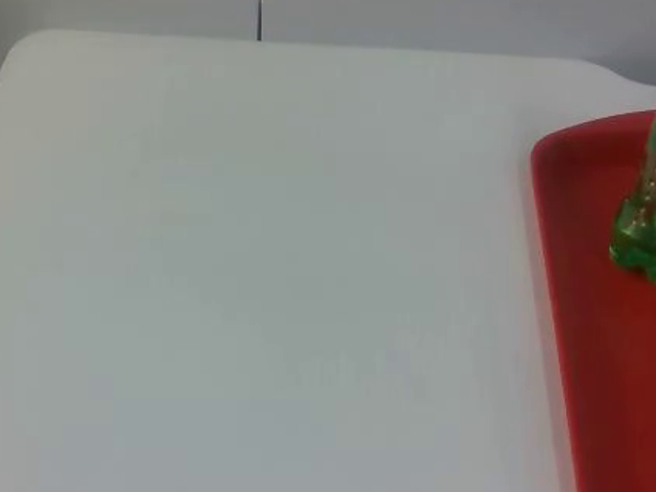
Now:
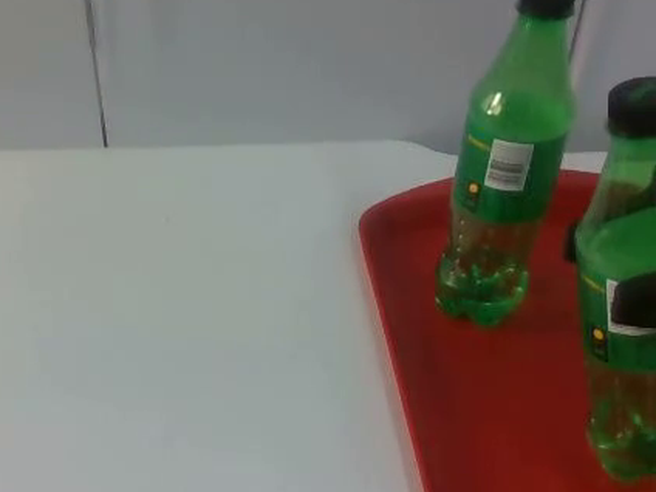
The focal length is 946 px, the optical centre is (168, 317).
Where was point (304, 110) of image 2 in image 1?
[484, 19]
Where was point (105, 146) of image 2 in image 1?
[259, 39]
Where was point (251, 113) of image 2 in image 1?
[424, 17]
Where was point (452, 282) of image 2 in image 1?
[631, 231]
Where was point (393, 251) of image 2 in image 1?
[567, 189]
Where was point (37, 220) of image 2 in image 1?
[181, 116]
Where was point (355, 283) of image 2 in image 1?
[519, 221]
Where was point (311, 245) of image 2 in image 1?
[475, 172]
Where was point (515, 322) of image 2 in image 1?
out of view
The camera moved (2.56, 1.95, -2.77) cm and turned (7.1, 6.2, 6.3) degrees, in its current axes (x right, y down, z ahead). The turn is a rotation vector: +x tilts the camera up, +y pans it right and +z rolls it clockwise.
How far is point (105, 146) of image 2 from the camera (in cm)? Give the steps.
In image 1: (259, 39)
Lens distortion: small
Corrected for the turn = (259, 39) rotated by (-7.1, -6.2, -6.3) degrees = (132, 161)
Parallax in x = 132 - 105 = 27 px
Pixels from centre = 132 - 168 = -36 px
Depth = (focal length × move right - pixels from centre × move ahead) / parallax = (946 × 2.56 - (-36) × (-2.77)) / 27 = (2421.76 - 99.72) / 27 = 2322.04 / 27 = 86.0 cm
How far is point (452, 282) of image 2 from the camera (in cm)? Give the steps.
In image 1: (631, 231)
Lens distortion: small
Corrected for the turn = (631, 231) rotated by (-7.1, -6.2, -6.3) degrees = (502, 307)
Parallax in x = 502 - 452 = 50 px
Pixels from centre = 502 - 168 = 334 px
Depth = (focal length × move right - pixels from centre × move ahead) / parallax = (946 × 2.56 - 334 × (-2.77)) / 50 = (2421.76 - (-925.18)) / 50 = 3346.94 / 50 = 66.9 cm
